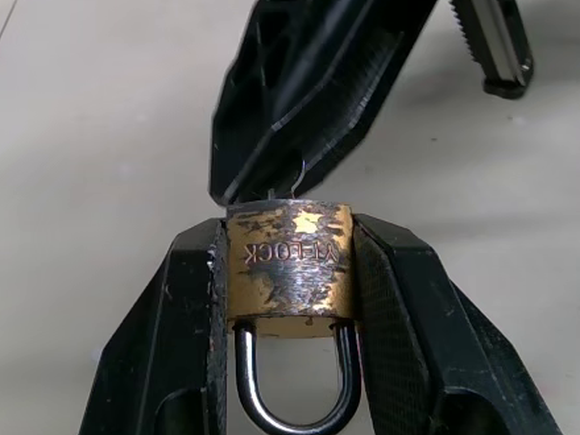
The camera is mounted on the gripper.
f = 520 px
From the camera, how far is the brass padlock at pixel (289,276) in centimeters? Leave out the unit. 8.8
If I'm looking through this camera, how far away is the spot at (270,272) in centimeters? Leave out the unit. 8.8
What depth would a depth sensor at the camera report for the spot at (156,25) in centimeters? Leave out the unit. 30.8
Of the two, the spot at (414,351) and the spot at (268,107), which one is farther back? spot at (268,107)
